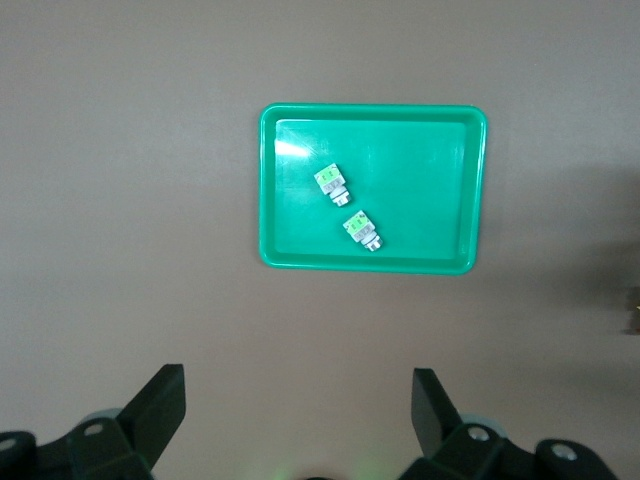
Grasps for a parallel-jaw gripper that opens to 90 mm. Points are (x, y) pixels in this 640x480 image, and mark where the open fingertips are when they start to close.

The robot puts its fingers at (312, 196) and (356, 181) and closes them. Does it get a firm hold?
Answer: Yes

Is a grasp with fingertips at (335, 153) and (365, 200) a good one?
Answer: No

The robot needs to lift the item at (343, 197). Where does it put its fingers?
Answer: [[319, 195], [350, 177]]

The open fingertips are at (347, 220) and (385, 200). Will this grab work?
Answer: No

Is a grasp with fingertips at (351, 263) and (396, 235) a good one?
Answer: No

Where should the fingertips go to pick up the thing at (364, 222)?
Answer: [[350, 243], [378, 220]]

